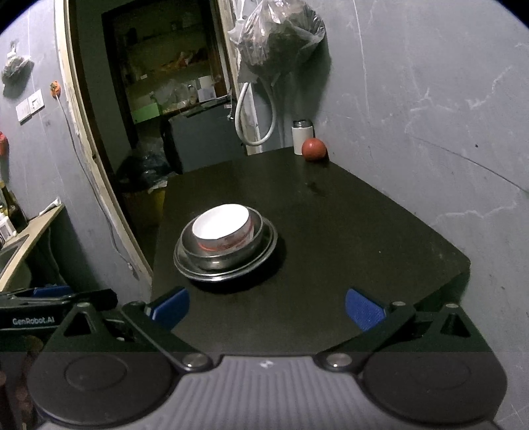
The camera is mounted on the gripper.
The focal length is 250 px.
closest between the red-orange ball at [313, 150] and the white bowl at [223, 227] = white bowl
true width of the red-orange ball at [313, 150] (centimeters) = 7.3
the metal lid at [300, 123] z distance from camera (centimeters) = 72.7
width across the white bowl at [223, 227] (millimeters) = 88
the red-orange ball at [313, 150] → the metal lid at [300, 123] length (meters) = 0.117
